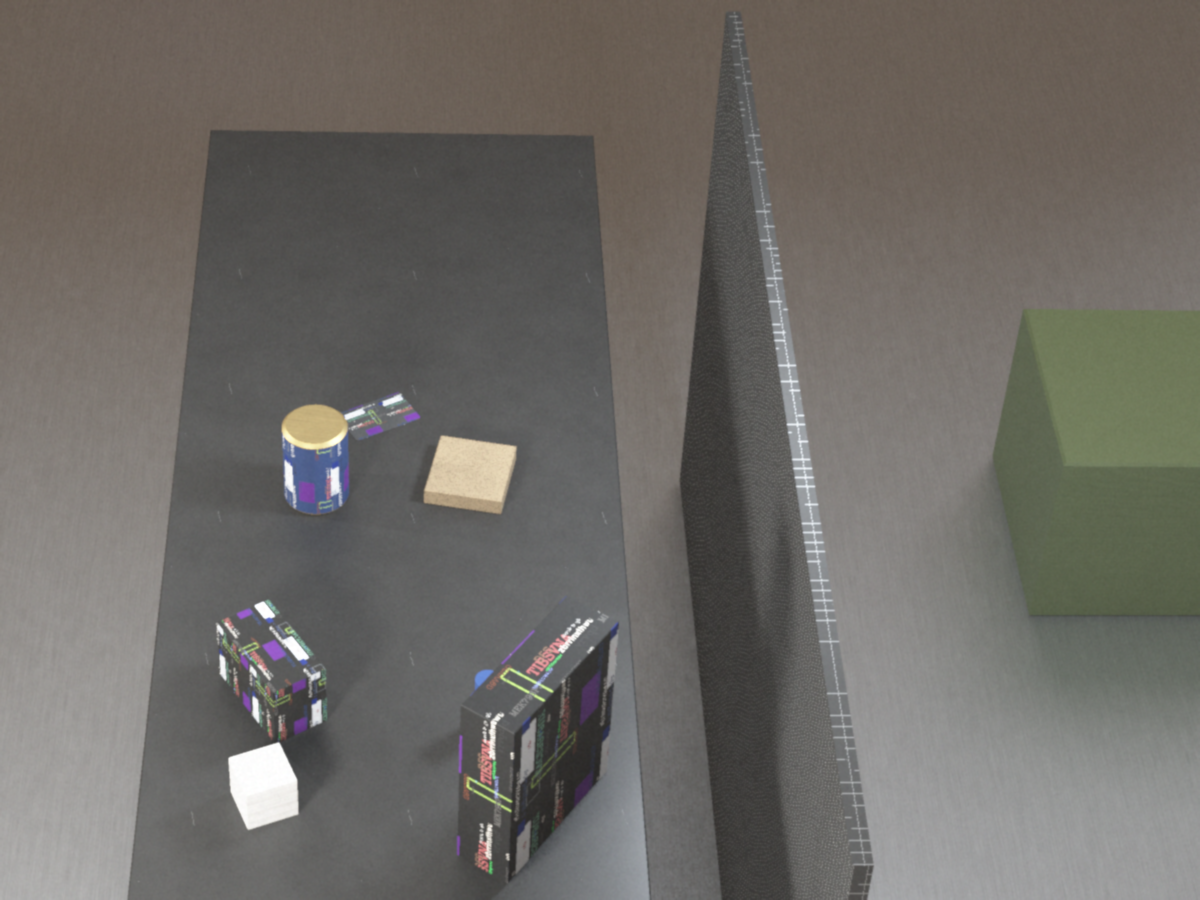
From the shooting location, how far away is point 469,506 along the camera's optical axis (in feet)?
9.822

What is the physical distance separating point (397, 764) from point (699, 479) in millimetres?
1115

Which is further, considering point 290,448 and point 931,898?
point 931,898

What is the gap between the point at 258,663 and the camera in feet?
8.845

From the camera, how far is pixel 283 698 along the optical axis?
105.66 inches

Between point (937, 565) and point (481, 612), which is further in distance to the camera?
point (937, 565)

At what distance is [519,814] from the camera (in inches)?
100.42

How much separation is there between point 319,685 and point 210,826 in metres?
0.185

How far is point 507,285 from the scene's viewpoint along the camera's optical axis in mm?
3303

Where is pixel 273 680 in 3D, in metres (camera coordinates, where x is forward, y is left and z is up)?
(2.680, 0.337, -0.238)

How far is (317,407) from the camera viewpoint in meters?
2.949

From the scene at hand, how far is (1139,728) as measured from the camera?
12.089ft

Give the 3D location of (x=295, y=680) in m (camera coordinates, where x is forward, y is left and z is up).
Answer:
(2.681, 0.314, -0.238)

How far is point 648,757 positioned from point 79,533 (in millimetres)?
932

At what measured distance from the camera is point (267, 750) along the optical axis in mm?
2646

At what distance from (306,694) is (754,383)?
0.727 meters

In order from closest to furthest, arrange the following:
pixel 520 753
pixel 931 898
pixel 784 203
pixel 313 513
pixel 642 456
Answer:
pixel 520 753
pixel 313 513
pixel 931 898
pixel 642 456
pixel 784 203
